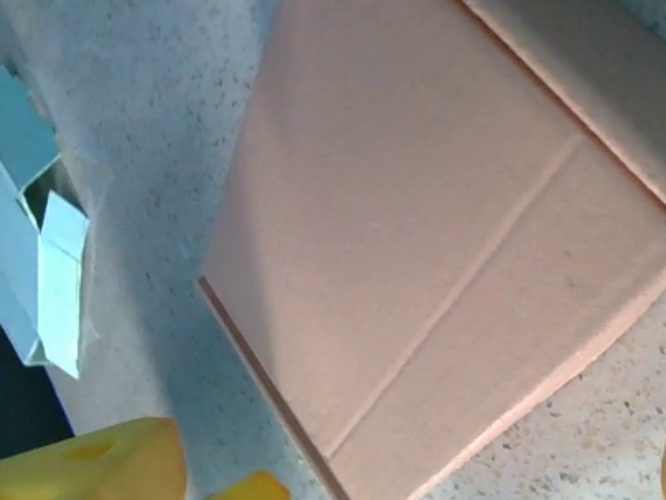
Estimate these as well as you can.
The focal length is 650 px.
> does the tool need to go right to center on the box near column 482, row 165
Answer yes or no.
Yes.
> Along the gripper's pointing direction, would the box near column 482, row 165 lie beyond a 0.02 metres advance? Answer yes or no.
Yes.
